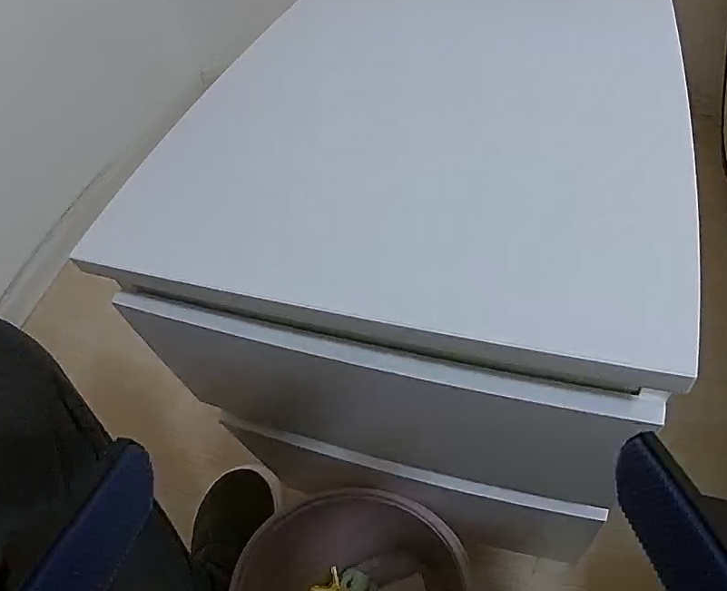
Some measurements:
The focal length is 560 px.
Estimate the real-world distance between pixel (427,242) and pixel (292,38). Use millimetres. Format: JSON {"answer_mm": 277}
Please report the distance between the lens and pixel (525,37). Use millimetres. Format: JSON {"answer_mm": 354}
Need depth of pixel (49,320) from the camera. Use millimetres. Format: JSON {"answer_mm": 1052}
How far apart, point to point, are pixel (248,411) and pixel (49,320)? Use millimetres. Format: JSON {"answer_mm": 836}
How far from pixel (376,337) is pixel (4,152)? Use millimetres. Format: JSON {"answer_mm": 1088}
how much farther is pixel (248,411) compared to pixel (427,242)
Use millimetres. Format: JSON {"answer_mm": 188}
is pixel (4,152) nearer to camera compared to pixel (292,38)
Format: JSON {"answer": false}
